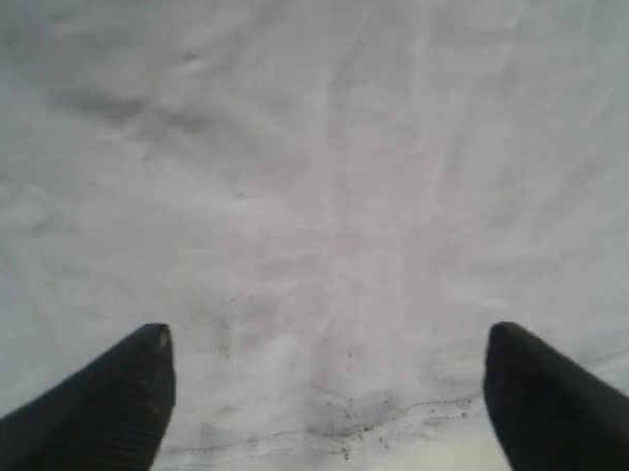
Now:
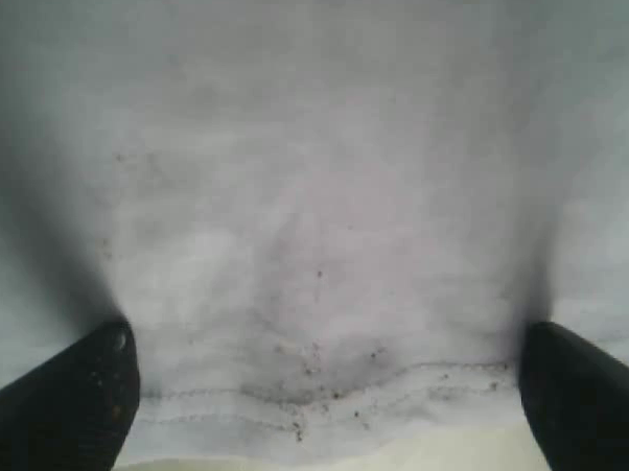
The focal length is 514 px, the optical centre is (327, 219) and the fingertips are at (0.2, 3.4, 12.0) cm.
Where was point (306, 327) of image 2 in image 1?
[344, 388]
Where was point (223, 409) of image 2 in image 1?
[296, 443]
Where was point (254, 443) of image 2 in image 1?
[317, 463]
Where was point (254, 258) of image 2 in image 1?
[310, 349]
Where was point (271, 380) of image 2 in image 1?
[326, 423]
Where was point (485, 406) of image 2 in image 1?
[459, 427]
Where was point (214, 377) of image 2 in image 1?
[290, 423]
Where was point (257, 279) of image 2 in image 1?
[312, 361]
